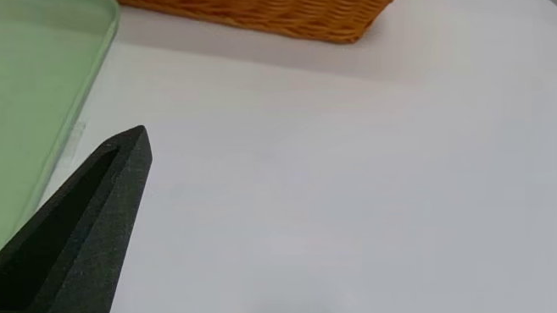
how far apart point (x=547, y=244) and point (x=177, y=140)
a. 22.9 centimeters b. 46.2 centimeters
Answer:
a. 22.9 centimeters
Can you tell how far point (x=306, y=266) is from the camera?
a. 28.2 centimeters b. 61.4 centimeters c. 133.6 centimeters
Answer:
a. 28.2 centimeters
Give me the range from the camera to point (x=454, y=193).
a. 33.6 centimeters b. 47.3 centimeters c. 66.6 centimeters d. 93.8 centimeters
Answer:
a. 33.6 centimeters
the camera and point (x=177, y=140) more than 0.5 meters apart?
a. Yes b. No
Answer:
b. No
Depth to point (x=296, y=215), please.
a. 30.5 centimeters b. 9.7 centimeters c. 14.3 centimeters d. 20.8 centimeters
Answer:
a. 30.5 centimeters
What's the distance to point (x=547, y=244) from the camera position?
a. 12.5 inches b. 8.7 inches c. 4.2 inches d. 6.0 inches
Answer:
a. 12.5 inches
